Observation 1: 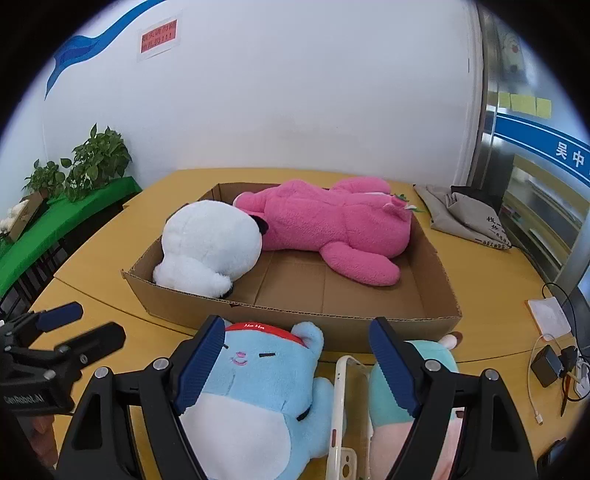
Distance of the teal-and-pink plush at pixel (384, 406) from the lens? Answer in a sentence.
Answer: In this image, the depth of the teal-and-pink plush at pixel (384, 406) is roughly 15.7 cm.
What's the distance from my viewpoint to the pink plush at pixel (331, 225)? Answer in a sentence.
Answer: The z-distance from the camera to the pink plush at pixel (331, 225) is 36.9 cm.
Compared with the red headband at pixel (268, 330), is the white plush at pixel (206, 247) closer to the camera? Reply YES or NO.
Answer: NO
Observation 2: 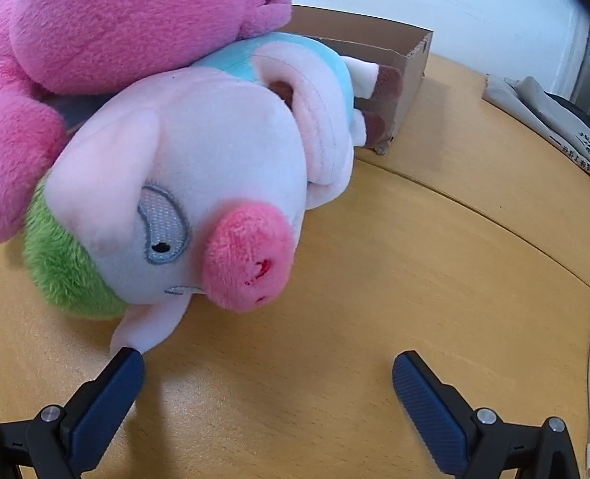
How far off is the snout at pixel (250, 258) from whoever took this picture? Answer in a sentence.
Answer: The z-distance from the camera to the snout at pixel (250, 258) is 6.7 cm.
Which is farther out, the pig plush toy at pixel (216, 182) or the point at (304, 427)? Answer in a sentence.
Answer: Depth comparison of the pig plush toy at pixel (216, 182) and the point at (304, 427): the farther is the point at (304, 427).
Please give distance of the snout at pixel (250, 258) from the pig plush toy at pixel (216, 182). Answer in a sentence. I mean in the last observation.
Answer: A string stretched from the snout at pixel (250, 258) to the pig plush toy at pixel (216, 182) would measure 2.1 cm.
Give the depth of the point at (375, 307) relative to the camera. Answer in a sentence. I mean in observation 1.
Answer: From where the picture was taken, the point at (375, 307) is about 31.9 cm away.
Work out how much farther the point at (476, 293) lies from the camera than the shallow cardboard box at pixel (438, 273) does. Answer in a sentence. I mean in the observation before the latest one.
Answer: The point at (476, 293) is more remote from the camera than the shallow cardboard box at pixel (438, 273) by 5.7 cm.
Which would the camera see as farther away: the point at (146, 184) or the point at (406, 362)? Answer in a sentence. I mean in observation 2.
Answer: Comparing the point at (406, 362) and the point at (146, 184), the more distant object is the point at (406, 362).
